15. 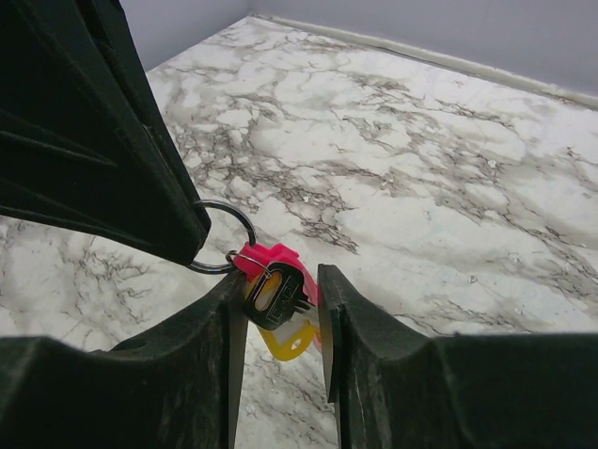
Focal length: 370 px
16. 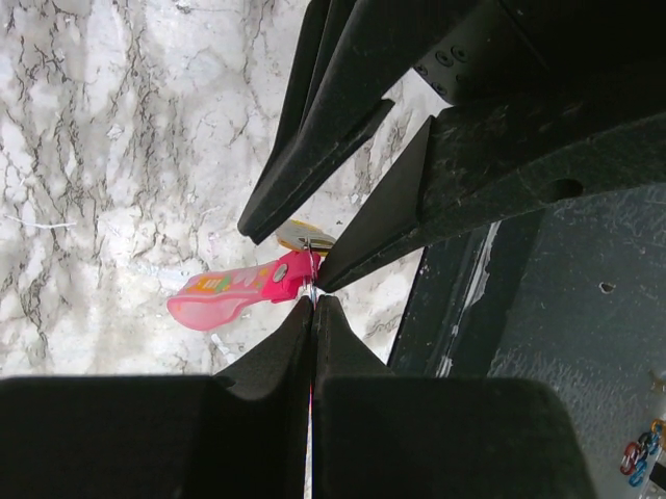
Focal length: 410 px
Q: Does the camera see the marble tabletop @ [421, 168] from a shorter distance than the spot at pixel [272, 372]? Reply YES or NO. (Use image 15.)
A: NO
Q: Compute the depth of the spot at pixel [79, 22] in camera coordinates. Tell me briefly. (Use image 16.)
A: The camera is 26.7 cm from the spot at pixel [79, 22].
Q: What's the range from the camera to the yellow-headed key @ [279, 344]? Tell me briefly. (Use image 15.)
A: The yellow-headed key @ [279, 344] sits about 14.5 cm away.
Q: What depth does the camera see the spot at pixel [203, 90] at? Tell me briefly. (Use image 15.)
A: I'd estimate 59.5 cm.
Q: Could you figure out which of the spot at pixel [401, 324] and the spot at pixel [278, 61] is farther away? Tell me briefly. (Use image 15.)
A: It's the spot at pixel [278, 61].
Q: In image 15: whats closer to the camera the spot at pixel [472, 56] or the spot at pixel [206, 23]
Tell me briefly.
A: The spot at pixel [472, 56] is closer to the camera.
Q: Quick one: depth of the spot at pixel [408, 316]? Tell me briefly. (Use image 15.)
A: Depth: 30.6 cm.
